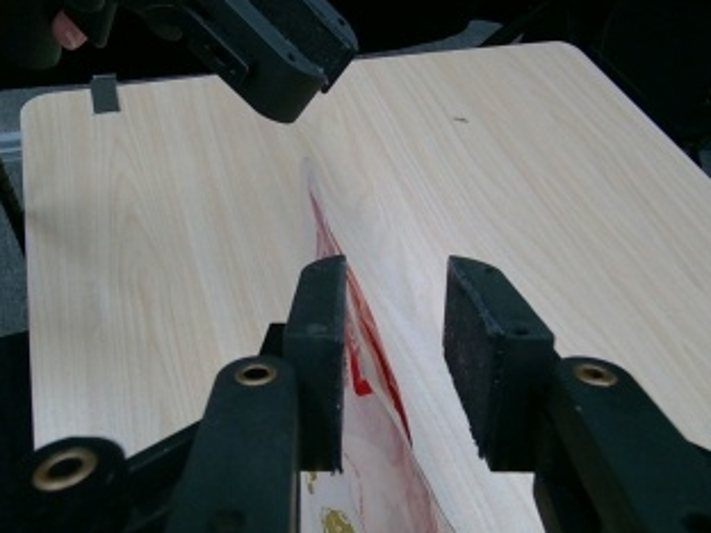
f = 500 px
Depth order question: does the surface at (388, 80) come after the surface at (657, 33) going away from the camera? Reply YES or NO.
=> NO
How much distance lies between the surface at (399, 338) and the surface at (675, 197), point to point?
=> Straight line: 31.8 cm.
please estimate depth for the surface at (675, 197)
=> 46.2 cm, roughly.
Depth to the surface at (194, 340), please.
=> About 31.7 cm from the camera.
The surface at (399, 338) vs the surface at (620, 263), which is nearer the lens?
=> The surface at (399, 338) is closer to the camera.
Based on this photo, what's the distance between the surface at (388, 80) and the surface at (620, 263)?
=> I get 27.9 cm.
What's the camera's distance to the surface at (33, 219)?
=> Roughly 35.0 cm.
